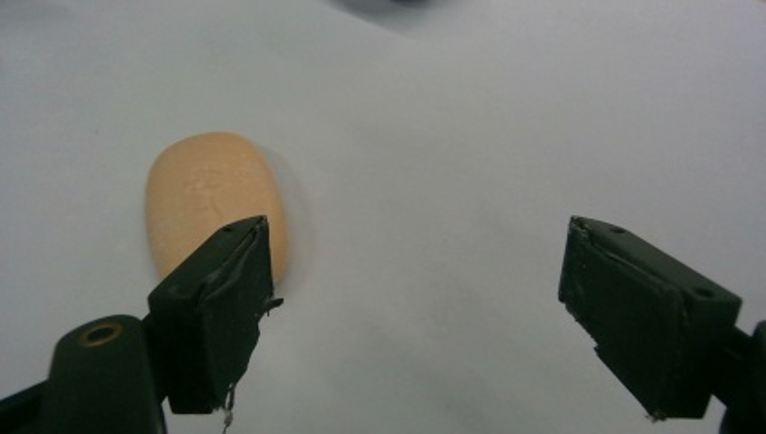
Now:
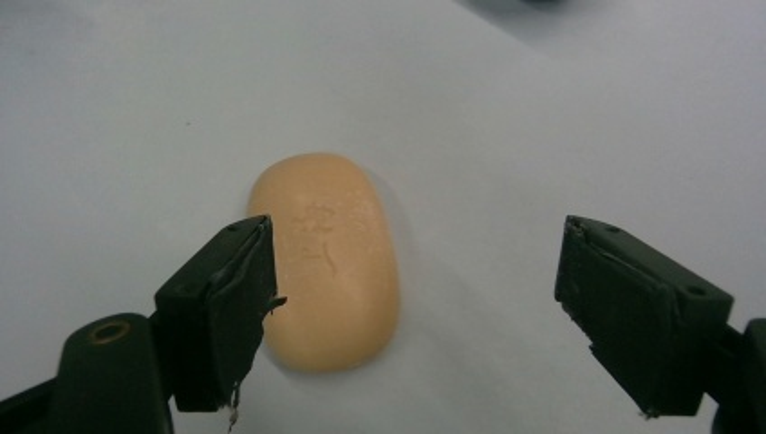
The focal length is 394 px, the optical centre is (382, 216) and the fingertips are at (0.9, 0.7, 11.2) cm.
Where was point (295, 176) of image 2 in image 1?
[192, 154]
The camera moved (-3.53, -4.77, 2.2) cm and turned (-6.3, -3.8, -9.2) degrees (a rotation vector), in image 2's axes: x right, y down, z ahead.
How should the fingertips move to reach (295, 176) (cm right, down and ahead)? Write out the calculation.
In image 1: (192, 154)
Lens distortion: small
With the camera's turn undone = (192, 154) rotated by (6.3, 3.8, 9.2) degrees = (234, 83)
Parallax in y = 83 − 176 = -93 px
Pixels from centre = 83 − 216 = -133 px
Depth = (focal length × move down − pixels from centre × move ahead) / parallax = (394 × (-4.77) − (-133) × 2.2) / (-93) = (-1879.38 − (-292.6)) / (-93) = -1586.78 / (-93) = 17.1 cm
Right of the camera = (x − centre x) × depth / focal length = (295 − 382) × 17.1 / 394 = -3.8 cm
Down from the camera = (y − centre y) × depth / focal length = (176 − 216) × 17.1 / 394 = -1.7 cm
Offset = (right, down, depth) − fingertips = (-3.8, -1.7, 17.1) − (0.9, 0.7, 11.2) = (-4.7, -2.4, 5.9) cm
Between the fingers? no
